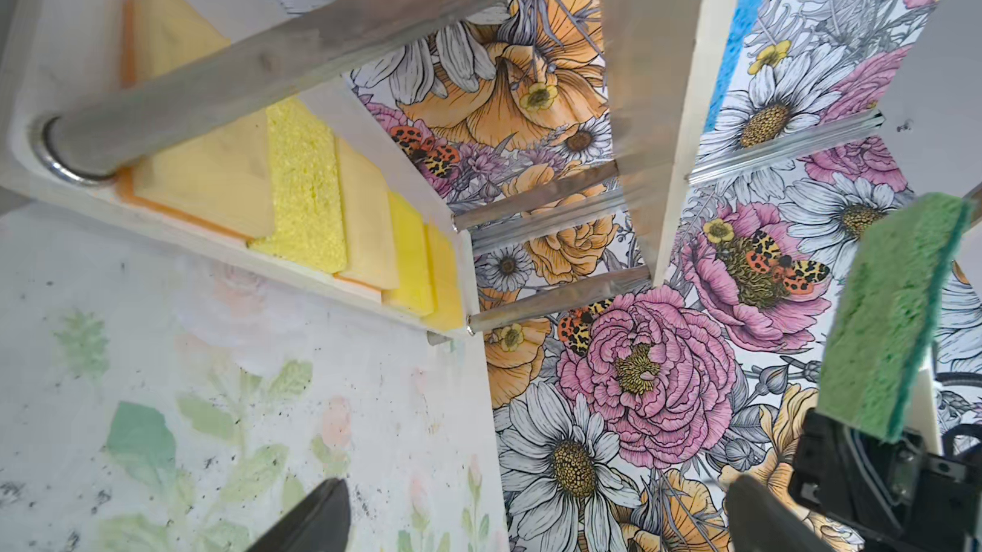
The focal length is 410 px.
The yellow sponge at (412, 297): still ahead of the fingertips after they advance 72 centimetres in the direction they face? Reply YES or NO.
NO
Left or right: which way must the jaws travel to line up with the yellow sponge at (412, 297)?
Left
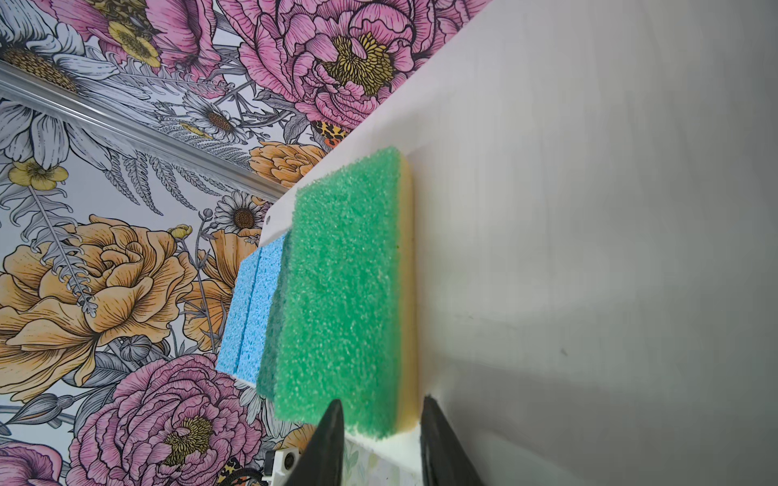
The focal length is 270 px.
The blue sponge at (268, 269): still ahead of the fingertips after they advance 30 centimetres in the direction they face? Reply YES or NO.
NO
Left or right: which way must the jaws travel to line up with the green-topped sponge at (347, 339)?
Left
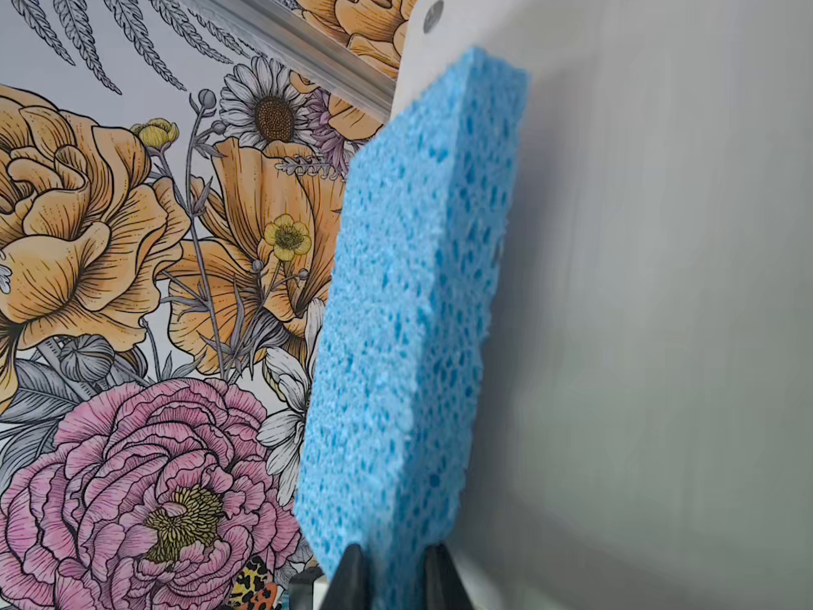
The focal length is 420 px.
The blue sponge: still ahead of the fingertips after they advance 1.7 centimetres in the direction they face? Reply YES or NO.
YES
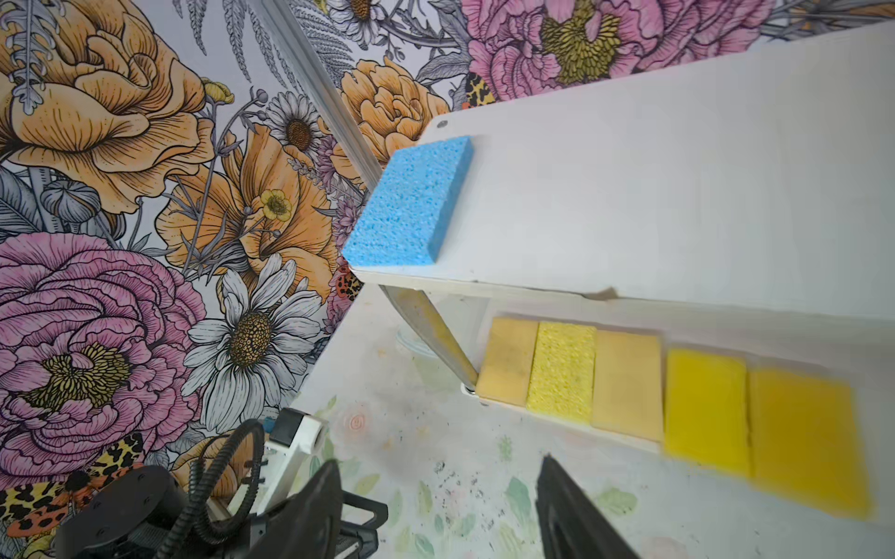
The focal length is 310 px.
The blue sponge: still ahead of the fingertips after they advance 40 centimetres in the direction they face? Reply YES or NO.
NO
